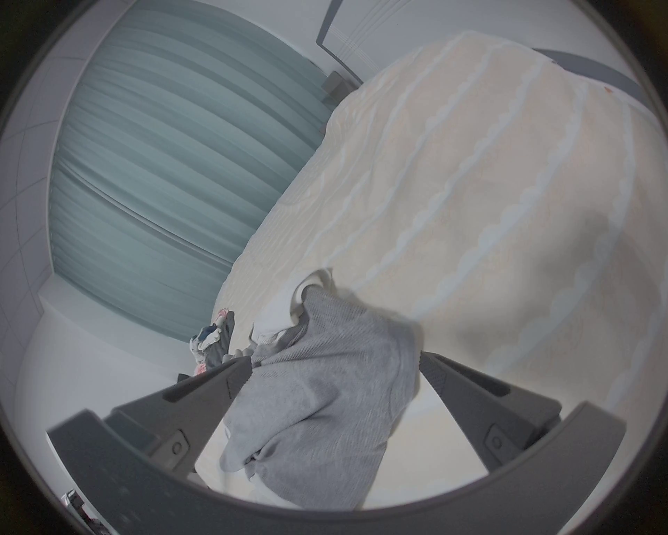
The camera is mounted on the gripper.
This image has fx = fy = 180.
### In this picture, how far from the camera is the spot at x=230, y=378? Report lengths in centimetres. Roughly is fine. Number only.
7

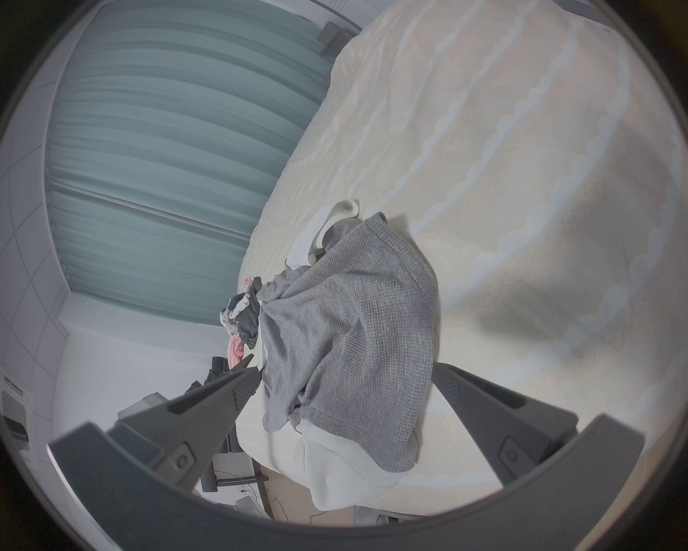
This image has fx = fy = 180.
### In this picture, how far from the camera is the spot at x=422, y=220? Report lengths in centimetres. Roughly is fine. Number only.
18

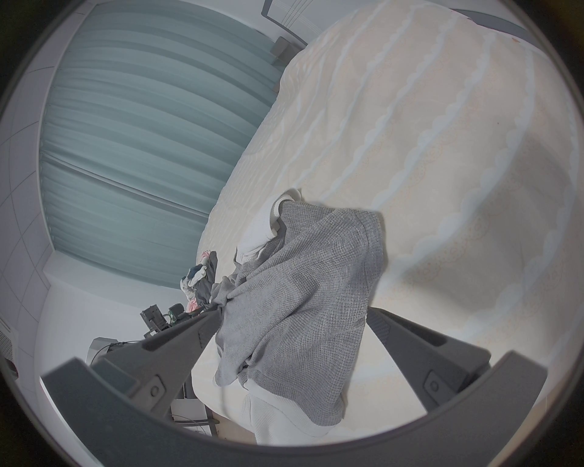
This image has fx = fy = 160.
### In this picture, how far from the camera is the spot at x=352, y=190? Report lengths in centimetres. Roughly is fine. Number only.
20

